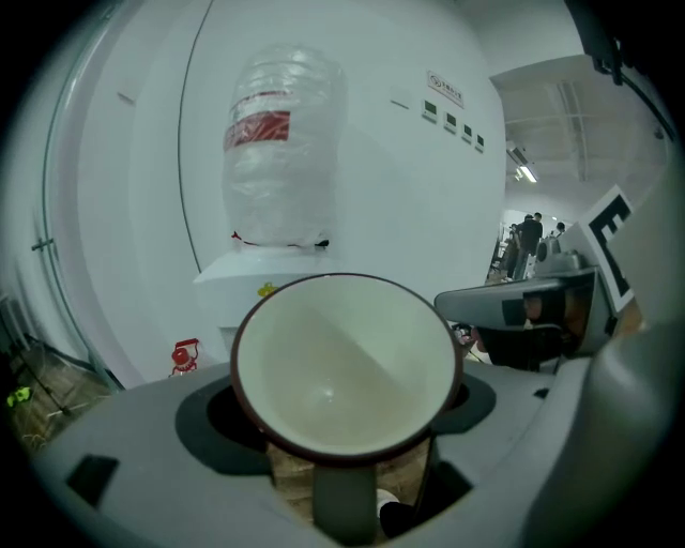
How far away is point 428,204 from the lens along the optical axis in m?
0.628

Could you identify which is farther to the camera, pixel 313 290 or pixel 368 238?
pixel 368 238

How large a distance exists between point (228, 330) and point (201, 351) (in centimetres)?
46.2

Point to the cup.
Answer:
[343, 363]

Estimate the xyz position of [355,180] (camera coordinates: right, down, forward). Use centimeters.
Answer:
(4.5, -32.0, 50.6)

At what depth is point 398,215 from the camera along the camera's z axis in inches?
23.69

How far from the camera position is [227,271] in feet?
0.854

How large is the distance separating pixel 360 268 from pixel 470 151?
86.9 cm

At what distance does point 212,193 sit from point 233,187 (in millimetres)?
258

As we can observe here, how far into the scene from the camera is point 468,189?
2.204 feet

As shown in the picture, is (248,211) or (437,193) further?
(437,193)

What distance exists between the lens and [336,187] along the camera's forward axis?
1.628ft

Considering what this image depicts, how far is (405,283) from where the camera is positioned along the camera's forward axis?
733mm

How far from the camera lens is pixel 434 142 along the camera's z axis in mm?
528

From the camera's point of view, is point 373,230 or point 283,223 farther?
point 373,230

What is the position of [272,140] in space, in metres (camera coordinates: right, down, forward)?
(-0.115, -0.218, 0.207)

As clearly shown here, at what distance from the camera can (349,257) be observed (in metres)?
0.598

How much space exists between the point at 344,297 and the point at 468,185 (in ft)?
3.262
